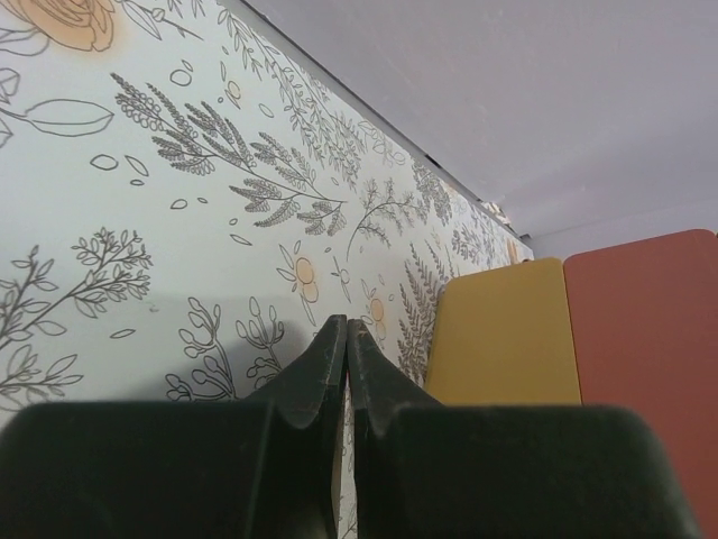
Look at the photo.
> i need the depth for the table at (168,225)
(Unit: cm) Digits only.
11.5
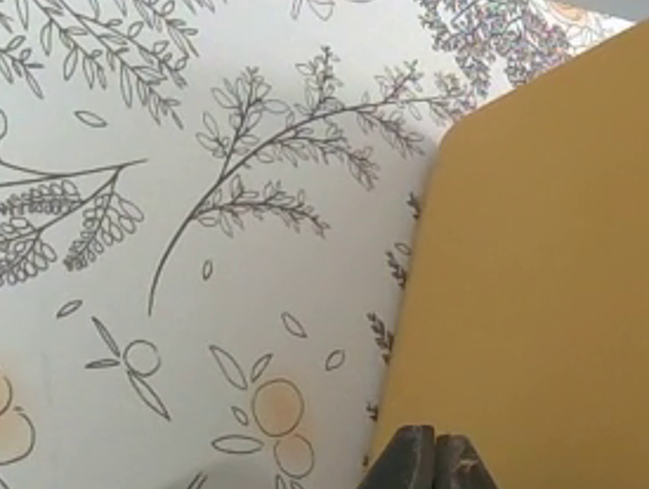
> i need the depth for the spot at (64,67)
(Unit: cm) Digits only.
17.4
